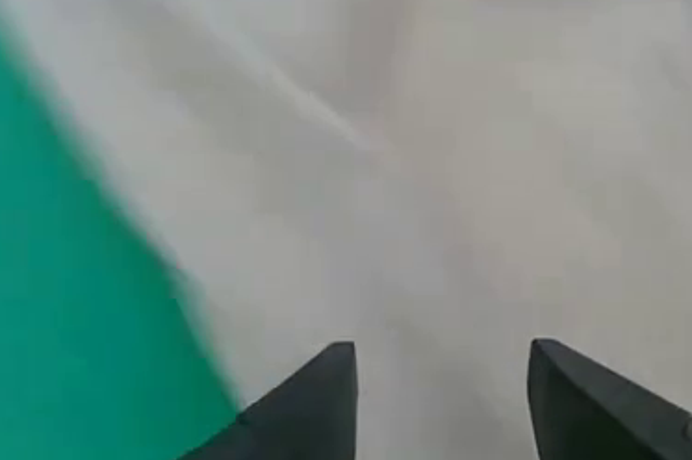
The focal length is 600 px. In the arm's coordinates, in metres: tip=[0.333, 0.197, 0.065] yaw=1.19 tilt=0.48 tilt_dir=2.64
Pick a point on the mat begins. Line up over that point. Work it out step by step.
Mat begins: at (438, 379)
Going straight down, the gripper lands at: (407, 366)
Offset right in the picture ≈ 0.009 m
Offset up in the picture ≈ -0.003 m
Picture right, in the arm's axes = (cos(yaw), sin(yaw)) = (cos(1.19), sin(1.19)) = (0.372, 0.928)
Picture up, in the arm's axes = (-sin(yaw), cos(yaw)) = (-0.928, 0.372)
Move = offset right · picture right + offset up · picture up = 0.009 · (0.372, 0.928) + (-0.003) · (-0.928, 0.372) = (0.006, 0.007) m
New position = tip + move = (0.333, 0.197) + (0.006, 0.007) = (0.339, 0.204) m
Distance to move = √(0.006² + 0.007²) = 0.009 m
Lined up already (within 0.02 m)? 0.009 < 0.02, so yes
